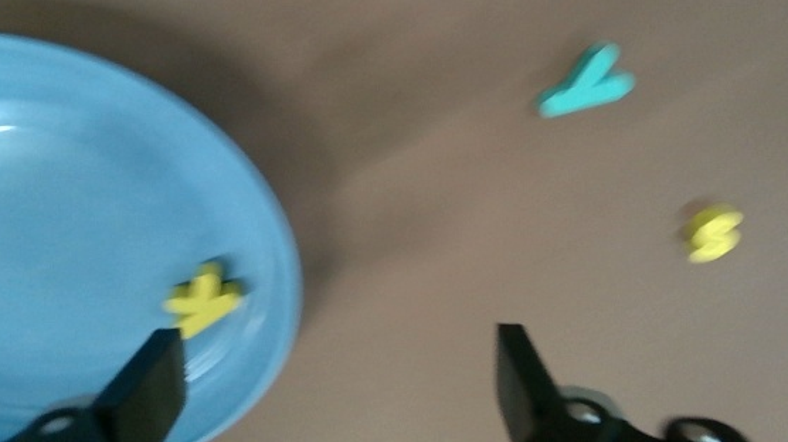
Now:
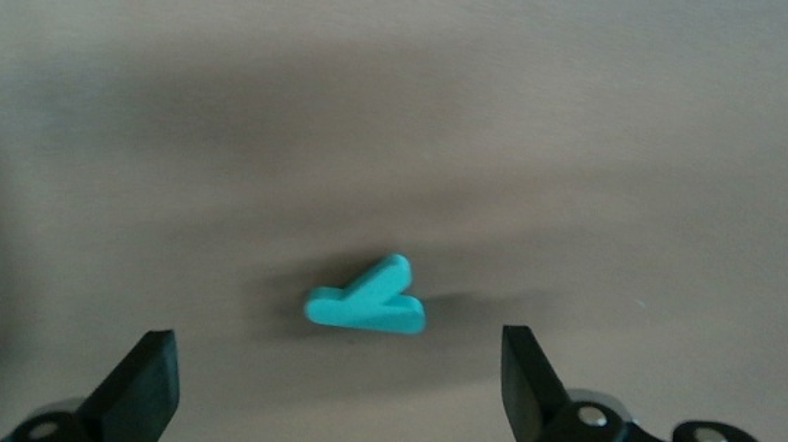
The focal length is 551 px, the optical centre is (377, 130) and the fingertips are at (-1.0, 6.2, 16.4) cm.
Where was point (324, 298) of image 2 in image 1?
[556, 94]
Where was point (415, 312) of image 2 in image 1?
[623, 80]
